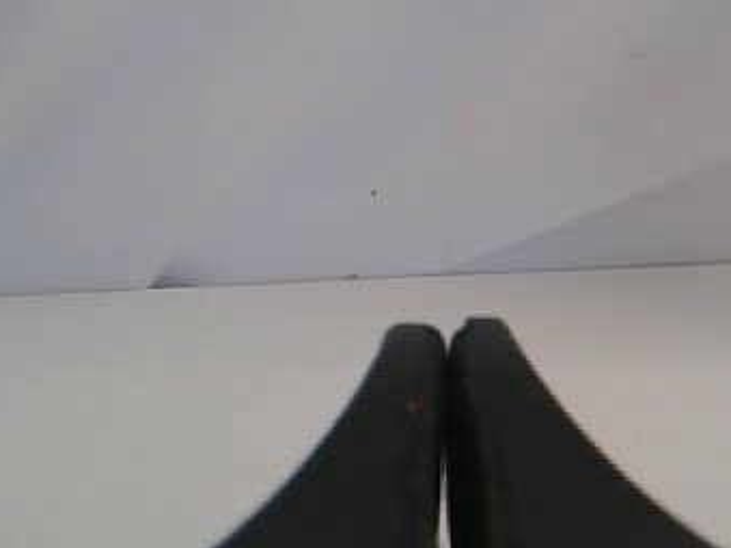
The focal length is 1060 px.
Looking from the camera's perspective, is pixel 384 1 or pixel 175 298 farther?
pixel 175 298

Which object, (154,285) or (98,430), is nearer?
(98,430)

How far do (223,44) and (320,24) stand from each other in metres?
0.063

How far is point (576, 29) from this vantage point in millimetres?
640

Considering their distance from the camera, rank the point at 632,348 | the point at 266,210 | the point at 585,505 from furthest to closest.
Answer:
1. the point at 266,210
2. the point at 632,348
3. the point at 585,505

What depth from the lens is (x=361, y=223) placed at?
0.719m

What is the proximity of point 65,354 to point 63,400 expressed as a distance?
5.6 cm

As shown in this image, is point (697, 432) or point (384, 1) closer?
point (697, 432)

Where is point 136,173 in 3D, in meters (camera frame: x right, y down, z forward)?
(-0.150, -0.067, 0.710)

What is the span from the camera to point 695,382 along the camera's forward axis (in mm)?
588

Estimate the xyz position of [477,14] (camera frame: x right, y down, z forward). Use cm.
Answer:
(6.9, -16.0, 63.8)

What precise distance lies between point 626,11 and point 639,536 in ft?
1.975

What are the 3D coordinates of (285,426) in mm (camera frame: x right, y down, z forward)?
(-42, 80, 582)

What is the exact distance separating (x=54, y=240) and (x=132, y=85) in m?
0.131

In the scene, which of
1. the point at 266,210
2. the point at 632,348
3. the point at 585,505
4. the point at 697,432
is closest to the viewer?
the point at 585,505

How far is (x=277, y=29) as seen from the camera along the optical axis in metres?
0.651

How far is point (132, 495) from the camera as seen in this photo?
1.760 feet

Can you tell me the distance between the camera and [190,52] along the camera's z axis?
2.177ft

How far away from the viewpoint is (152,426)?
1.947 feet

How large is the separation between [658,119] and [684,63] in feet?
0.133

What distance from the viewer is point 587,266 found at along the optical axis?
2.398 feet

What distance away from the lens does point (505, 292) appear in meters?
0.710

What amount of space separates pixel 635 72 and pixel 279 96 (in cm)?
22.7
